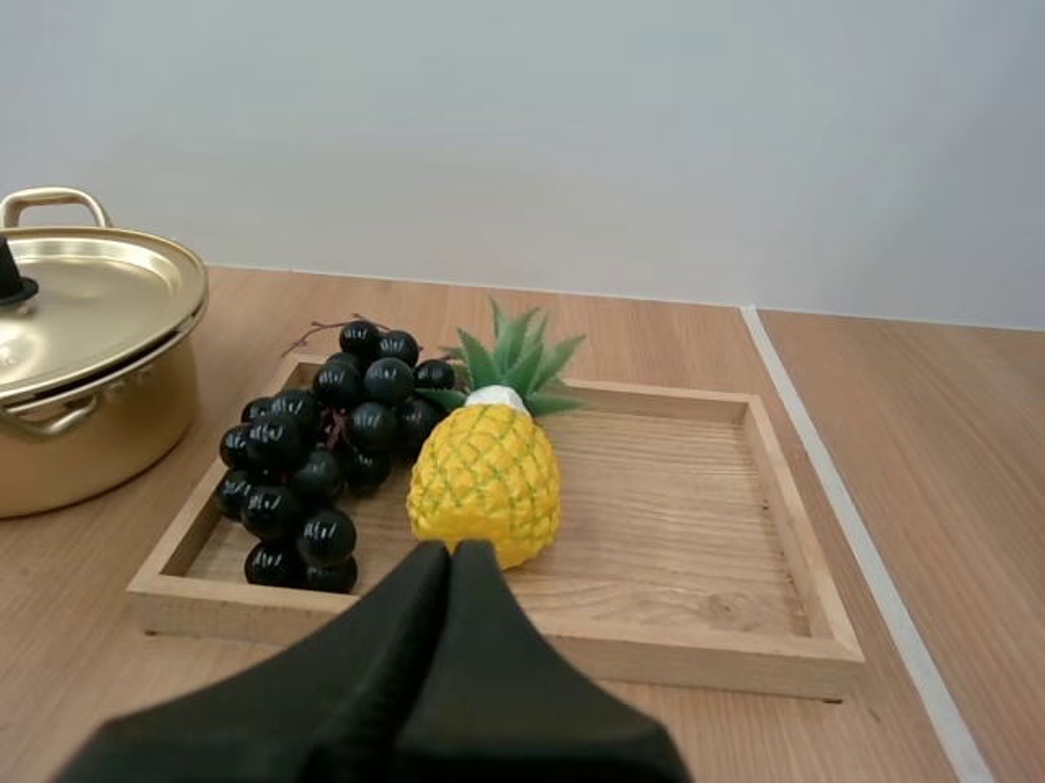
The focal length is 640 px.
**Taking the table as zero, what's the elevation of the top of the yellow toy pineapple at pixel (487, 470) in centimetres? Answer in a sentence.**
Measured up from the table, the highest point of the yellow toy pineapple at pixel (487, 470) is at 6.8 cm.

